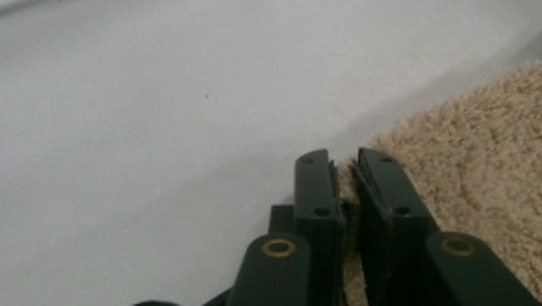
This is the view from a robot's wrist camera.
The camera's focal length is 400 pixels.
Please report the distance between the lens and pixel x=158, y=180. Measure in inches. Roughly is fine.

About 4 inches.

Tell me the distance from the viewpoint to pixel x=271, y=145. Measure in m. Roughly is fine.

About 0.12 metres.

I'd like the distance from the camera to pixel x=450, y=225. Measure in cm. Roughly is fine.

About 10 centimetres.

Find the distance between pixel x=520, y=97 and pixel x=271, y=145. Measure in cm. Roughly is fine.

About 9 centimetres.

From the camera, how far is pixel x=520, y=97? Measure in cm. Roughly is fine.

About 13 centimetres.

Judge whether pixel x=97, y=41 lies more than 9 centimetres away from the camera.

Yep.

